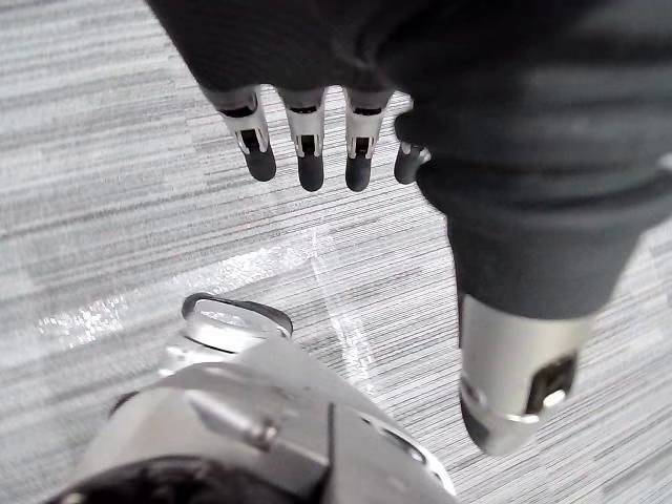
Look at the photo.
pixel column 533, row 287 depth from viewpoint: 6.1 centimeters
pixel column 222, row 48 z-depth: 8.0 centimeters
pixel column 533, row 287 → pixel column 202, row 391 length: 14.0 centimeters
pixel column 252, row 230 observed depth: 59.4 centimeters
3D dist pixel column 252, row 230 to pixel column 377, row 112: 48.7 centimeters
